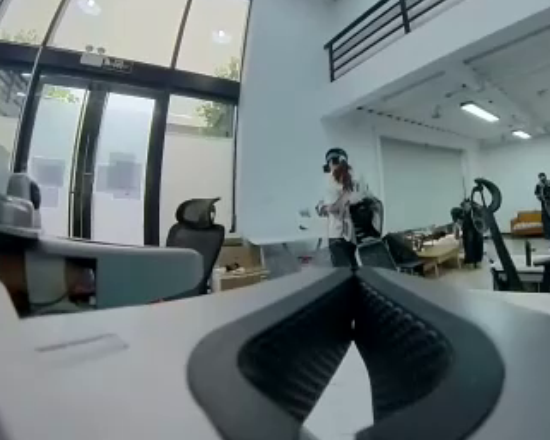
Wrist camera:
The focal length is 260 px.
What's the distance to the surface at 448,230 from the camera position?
It's about 4.45 metres away.
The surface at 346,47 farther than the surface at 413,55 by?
1.17 metres more distance.
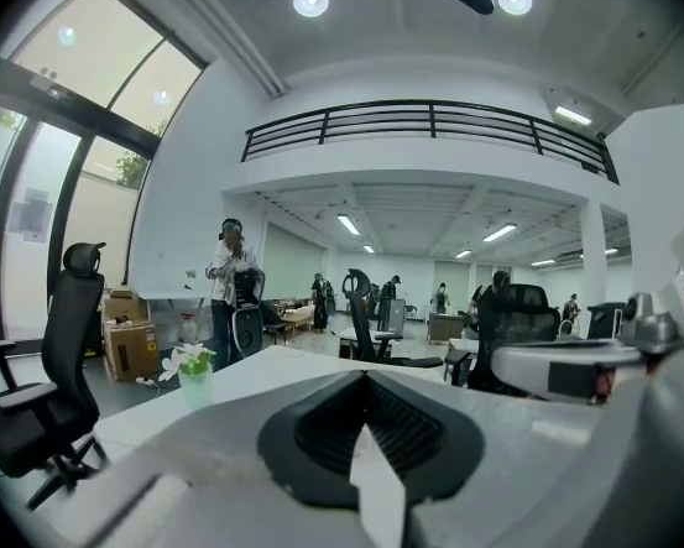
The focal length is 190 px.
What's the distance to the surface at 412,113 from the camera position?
It's about 1.92 metres away.
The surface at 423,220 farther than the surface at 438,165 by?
1.96 metres more distance.
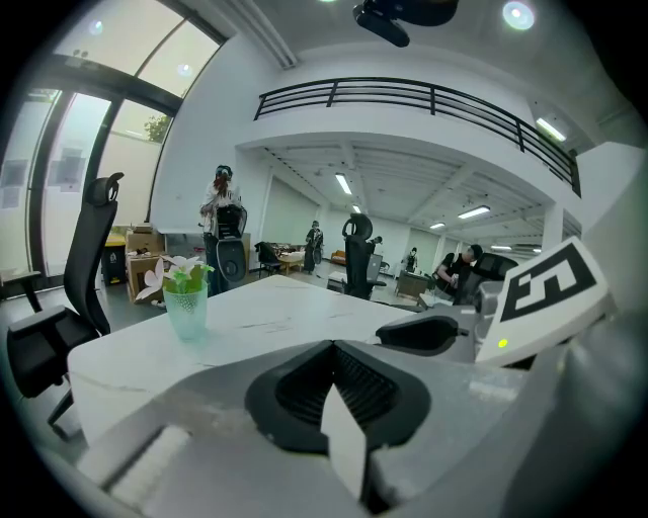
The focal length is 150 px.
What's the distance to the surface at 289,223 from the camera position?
It's about 4.48 metres away.
